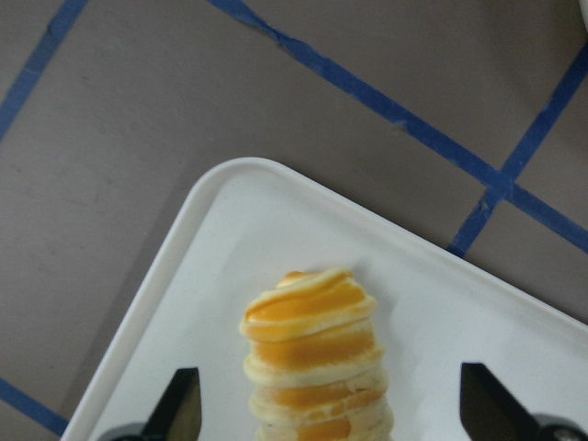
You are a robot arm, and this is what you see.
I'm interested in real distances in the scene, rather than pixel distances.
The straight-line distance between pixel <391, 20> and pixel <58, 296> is 226 mm.
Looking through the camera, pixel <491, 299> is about 222 mm away.
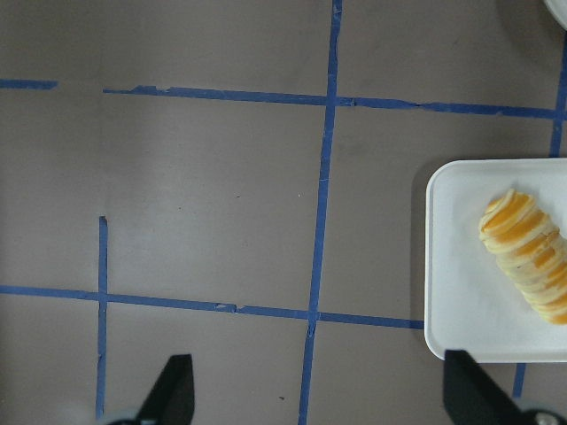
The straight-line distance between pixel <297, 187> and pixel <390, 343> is 204 mm.
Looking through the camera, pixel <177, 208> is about 462 mm away.
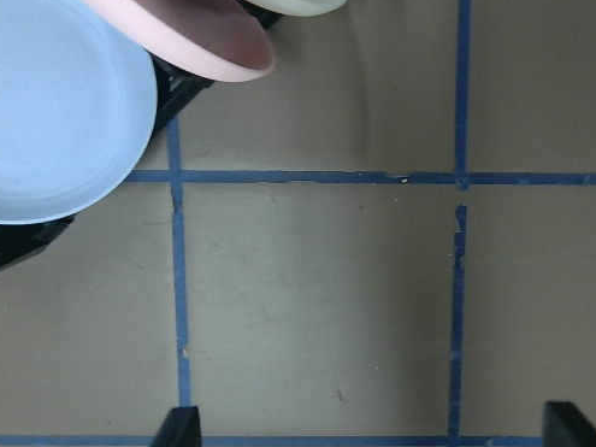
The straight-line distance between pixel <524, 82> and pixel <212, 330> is 338 mm.
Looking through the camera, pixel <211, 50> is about 316 mm away.
